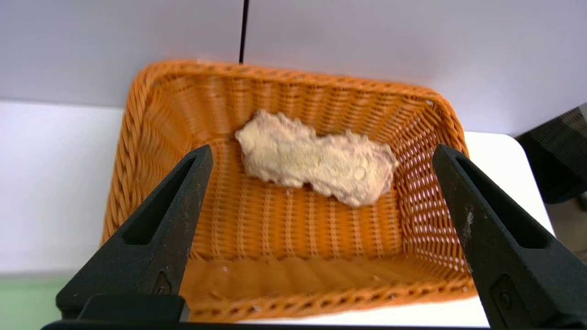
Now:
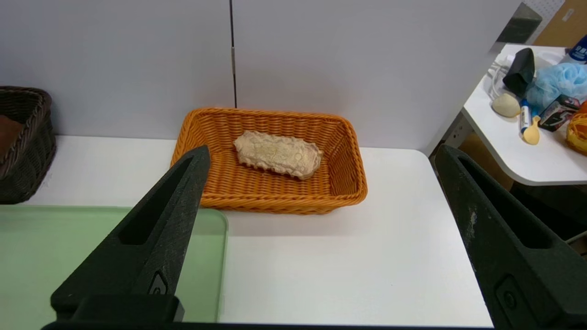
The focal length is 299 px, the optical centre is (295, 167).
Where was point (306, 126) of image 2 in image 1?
[370, 105]
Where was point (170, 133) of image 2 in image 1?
[109, 98]
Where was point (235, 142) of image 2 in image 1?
[239, 135]
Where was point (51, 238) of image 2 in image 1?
out of view
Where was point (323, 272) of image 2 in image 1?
out of view
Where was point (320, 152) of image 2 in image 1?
[396, 163]
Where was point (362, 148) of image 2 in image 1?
hidden
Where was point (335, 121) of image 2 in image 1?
[424, 101]
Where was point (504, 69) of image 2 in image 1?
out of view
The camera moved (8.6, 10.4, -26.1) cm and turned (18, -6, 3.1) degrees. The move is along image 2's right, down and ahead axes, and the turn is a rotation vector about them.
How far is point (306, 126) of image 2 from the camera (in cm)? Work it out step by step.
Same point in image 1: (370, 105)
Lens distortion: small
Corrected for the turn = (370, 105) rotated by (-18, 6, -3.1) degrees = (402, 195)
Shift in x = 402 − 306 = 96 px
Pixels from centre = 402 − 295 = 107 px
Depth = (focal length × move right − pixels from centre × move ahead) / shift = (299 × 8.6 − 107 × (-26.1)) / 96 = (2571.4 − (-2792.7)) / 96 = 5364.1 / 96 = 55.9 cm
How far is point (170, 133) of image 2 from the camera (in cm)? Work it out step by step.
Same point in image 1: (109, 98)
Lens distortion: small
Corrected for the turn = (109, 98) rotated by (-18, 6, -3.1) degrees = (152, 203)
Shift in y = 203 − 133 = 70 px
Pixels from centre = 203 − 167 = 36 px
Depth = (focal length × move down − pixels from centre × move ahead) / shift = (299 × 10.4 − 36 × (-26.1)) / 70 = (3109.6 − (-939.6)) / 70 = 4049.2 / 70 = 57.8 cm
